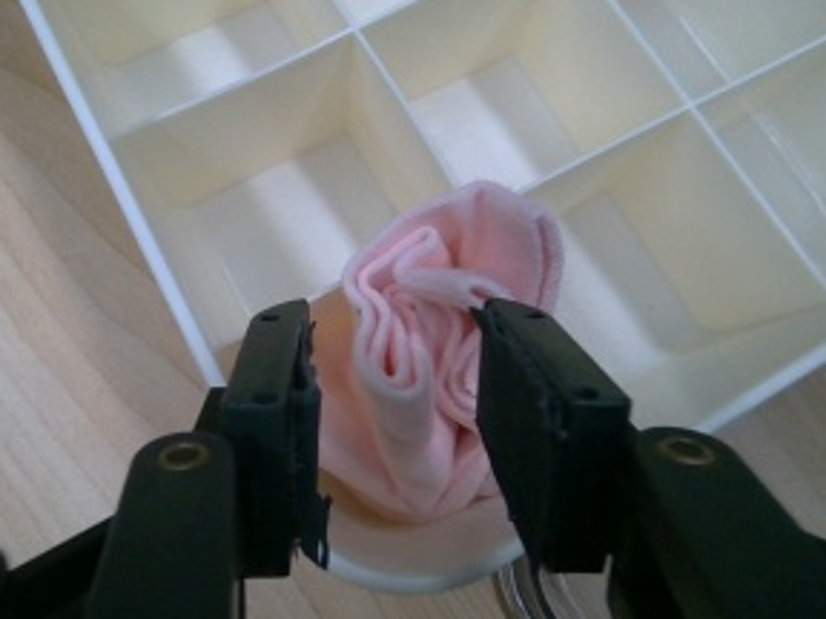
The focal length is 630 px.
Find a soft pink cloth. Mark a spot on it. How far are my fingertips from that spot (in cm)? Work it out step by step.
Where the fingertips would meet: at (392, 342), depth ≈ 11.2 cm
Soft pink cloth: at (468, 250), depth ≈ 13.0 cm
Ahead = object depth - fingertip depth = 13.0 - 11.2 = 1.8 cm
Right of the fingertips ≈ 1.7 cm
Down from the fingertips ≈ -1.8 cm
Distance = sqrt(ahead^2 + right^2 + down^2) = sqrt(1.8^2 + 1.7^2 + (-1.8)^2) = 3.1 cm
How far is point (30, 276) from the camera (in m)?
0.190
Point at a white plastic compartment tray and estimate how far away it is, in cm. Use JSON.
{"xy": [704, 101], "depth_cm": 15.4}
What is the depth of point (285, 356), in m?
0.079
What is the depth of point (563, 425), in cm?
6.8
